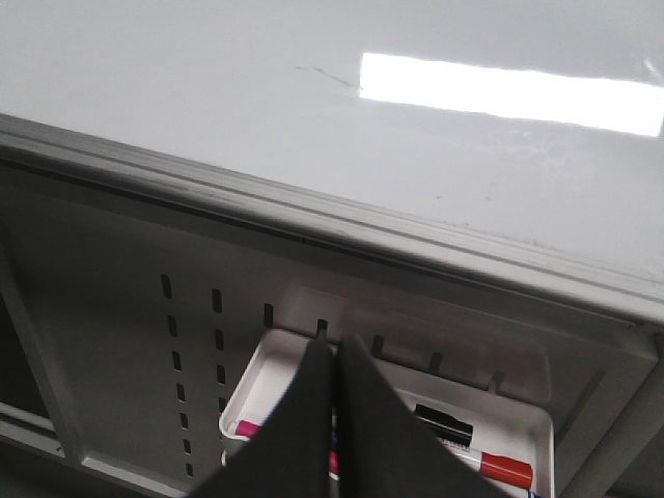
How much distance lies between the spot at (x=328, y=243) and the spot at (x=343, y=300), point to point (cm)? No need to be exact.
They're about 10 cm apart.
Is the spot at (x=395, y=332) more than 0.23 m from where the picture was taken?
yes
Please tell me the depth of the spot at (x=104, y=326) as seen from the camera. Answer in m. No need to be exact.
Approximately 0.41 m.
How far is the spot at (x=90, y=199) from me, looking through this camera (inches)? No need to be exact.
The camera is 12 in from the spot at (x=90, y=199).
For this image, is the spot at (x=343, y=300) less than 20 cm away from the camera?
no
